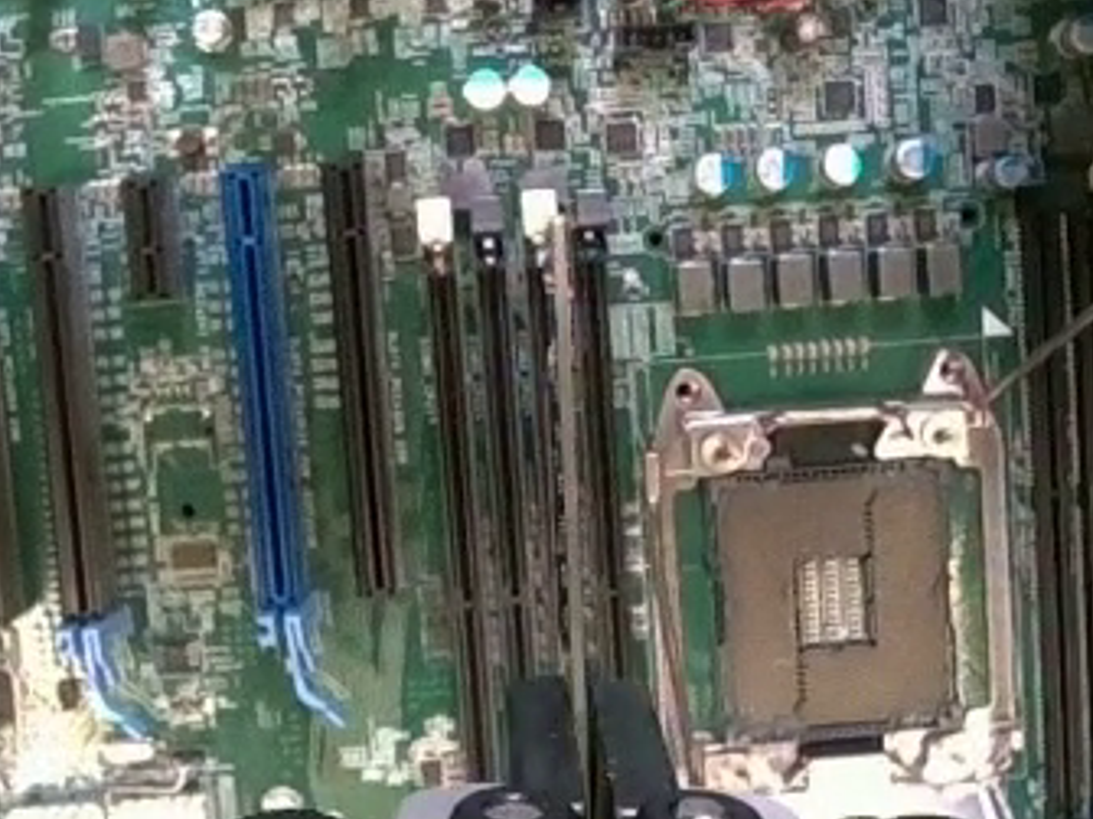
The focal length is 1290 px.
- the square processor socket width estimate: 0.048 m
